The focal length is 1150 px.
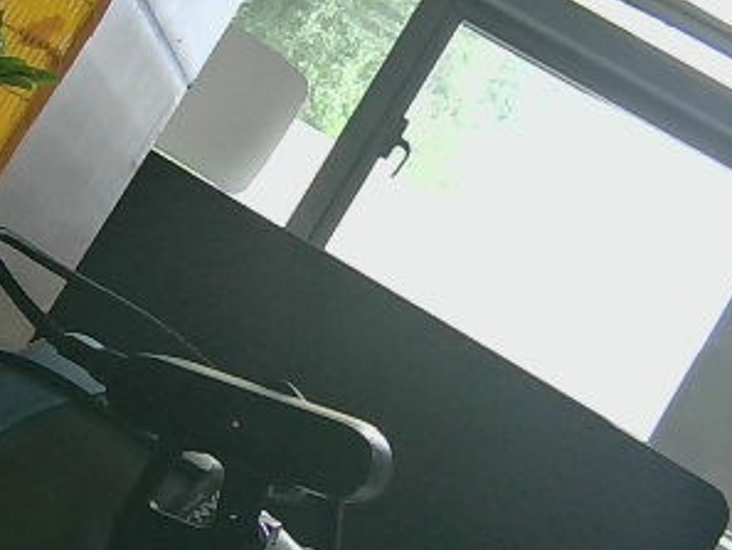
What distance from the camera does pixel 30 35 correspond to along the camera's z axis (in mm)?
864

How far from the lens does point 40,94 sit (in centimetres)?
88.8

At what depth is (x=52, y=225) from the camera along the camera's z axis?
50.35 inches

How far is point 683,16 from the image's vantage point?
1493 millimetres
